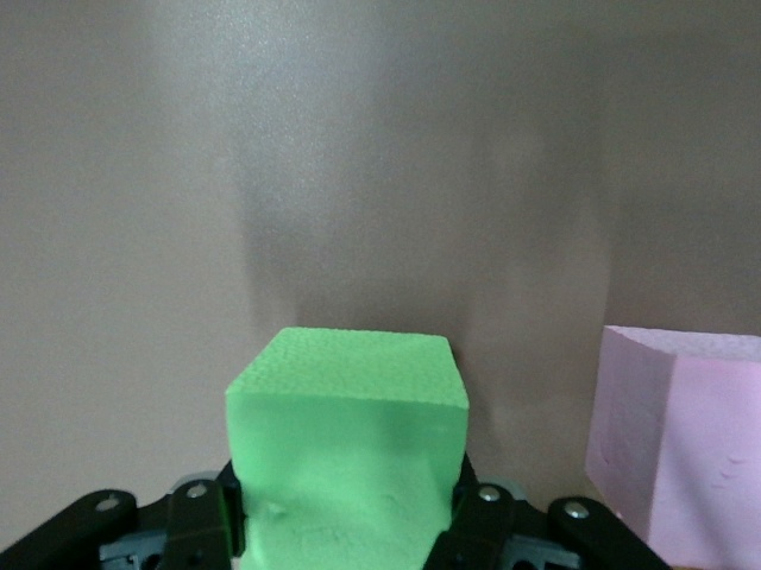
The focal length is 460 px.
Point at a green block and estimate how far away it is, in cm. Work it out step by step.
Location: (347, 420)
Edge pixels: (231, 448), (464, 448)
Apparent size = 464 - 231 = 233 px
Actual size ≈ 5.9 cm
Distance = focal length × actual size / apparent size = 460 × 5.9 / 233 = 11.6 cm
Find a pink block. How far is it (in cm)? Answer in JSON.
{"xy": [674, 436], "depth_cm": 13.3}
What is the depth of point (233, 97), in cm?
17.9
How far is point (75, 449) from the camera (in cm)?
19.6
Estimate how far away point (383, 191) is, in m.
0.182
